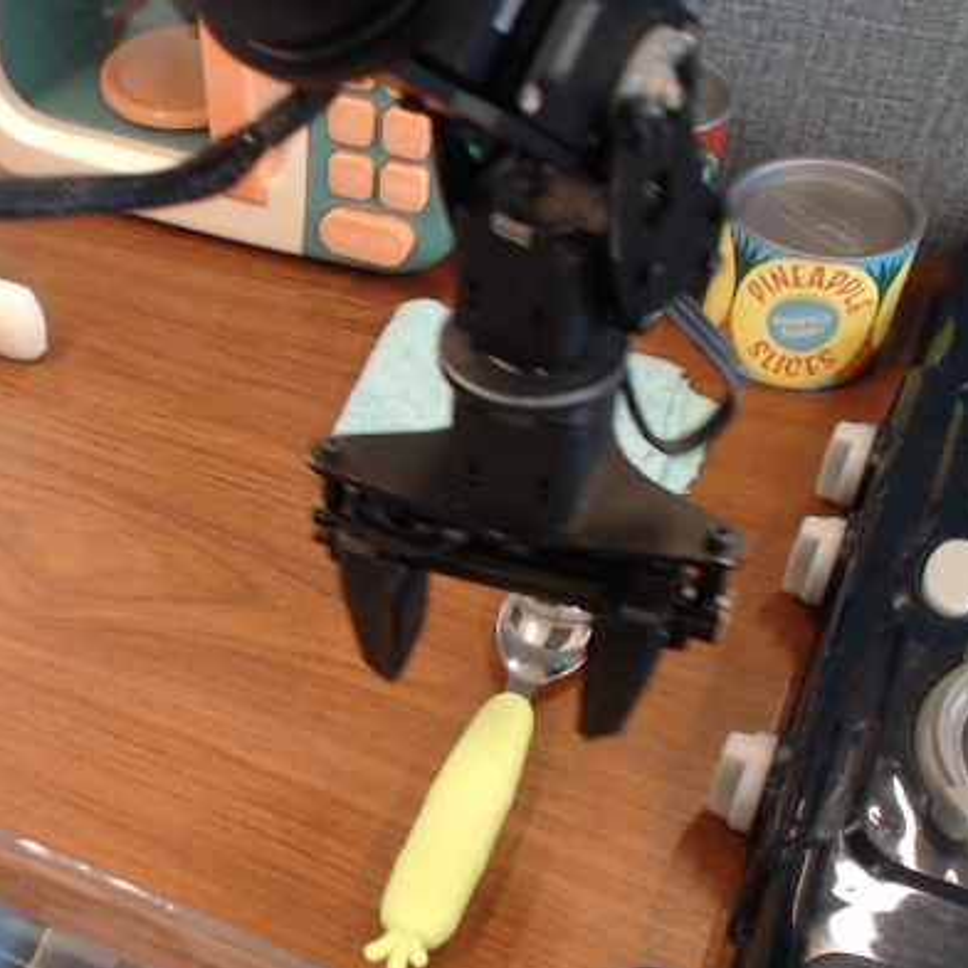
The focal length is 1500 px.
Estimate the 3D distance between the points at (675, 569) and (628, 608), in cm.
1.5
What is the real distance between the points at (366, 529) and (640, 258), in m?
0.105
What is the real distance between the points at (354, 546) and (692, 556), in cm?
7.9
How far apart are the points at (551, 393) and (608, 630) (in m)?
0.069
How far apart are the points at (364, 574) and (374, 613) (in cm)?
1.4
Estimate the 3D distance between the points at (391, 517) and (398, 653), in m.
0.044
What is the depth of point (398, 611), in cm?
37.8
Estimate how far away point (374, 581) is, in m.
0.367
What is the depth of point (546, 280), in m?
0.286
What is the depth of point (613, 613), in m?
0.345
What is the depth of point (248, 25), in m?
0.206
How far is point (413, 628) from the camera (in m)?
0.400
